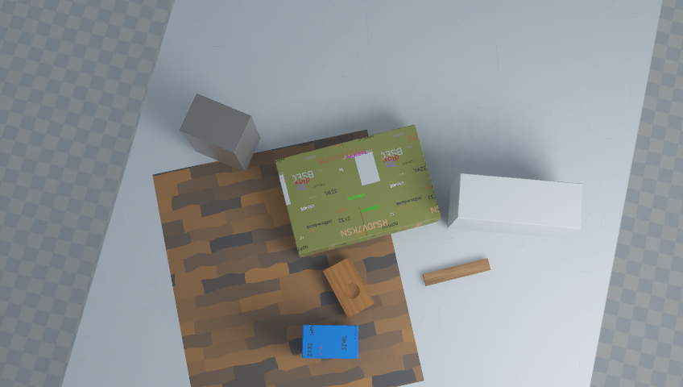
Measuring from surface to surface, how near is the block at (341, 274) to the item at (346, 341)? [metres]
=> 0.011
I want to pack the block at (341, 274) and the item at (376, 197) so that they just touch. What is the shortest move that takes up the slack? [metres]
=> 0.018
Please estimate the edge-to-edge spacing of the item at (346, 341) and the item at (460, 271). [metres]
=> 0.111
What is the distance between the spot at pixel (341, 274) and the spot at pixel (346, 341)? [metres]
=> 0.118
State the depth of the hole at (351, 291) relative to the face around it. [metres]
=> 0.004
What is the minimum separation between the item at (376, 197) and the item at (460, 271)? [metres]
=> 0.066
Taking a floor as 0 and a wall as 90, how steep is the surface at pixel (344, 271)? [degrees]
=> 0
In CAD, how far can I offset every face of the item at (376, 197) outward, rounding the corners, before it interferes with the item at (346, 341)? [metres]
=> 0.095
